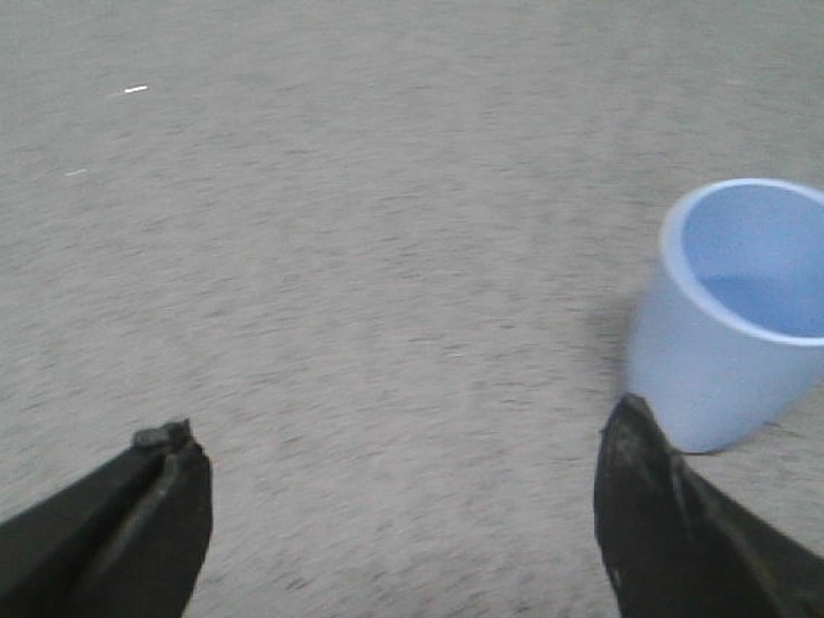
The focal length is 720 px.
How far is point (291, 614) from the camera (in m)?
0.280
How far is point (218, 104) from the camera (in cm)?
47.7
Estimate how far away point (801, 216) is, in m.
0.279
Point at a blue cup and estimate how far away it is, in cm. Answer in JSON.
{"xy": [769, 284], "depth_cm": 30.4}
